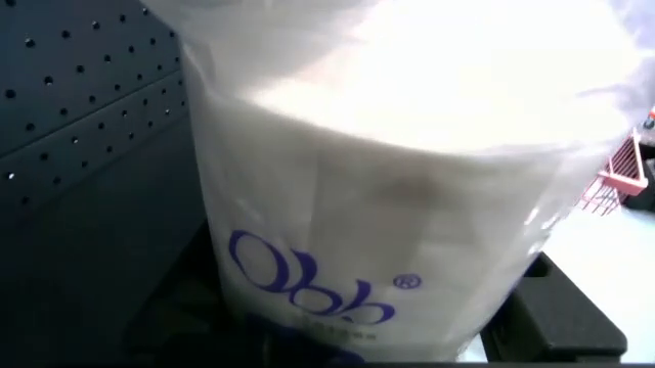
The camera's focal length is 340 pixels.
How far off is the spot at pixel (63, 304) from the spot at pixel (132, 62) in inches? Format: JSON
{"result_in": 8.4}

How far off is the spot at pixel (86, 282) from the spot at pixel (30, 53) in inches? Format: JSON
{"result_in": 6.5}

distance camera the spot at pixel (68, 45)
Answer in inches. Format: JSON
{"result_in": 10.0}

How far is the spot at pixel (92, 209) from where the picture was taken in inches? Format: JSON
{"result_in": 10.7}

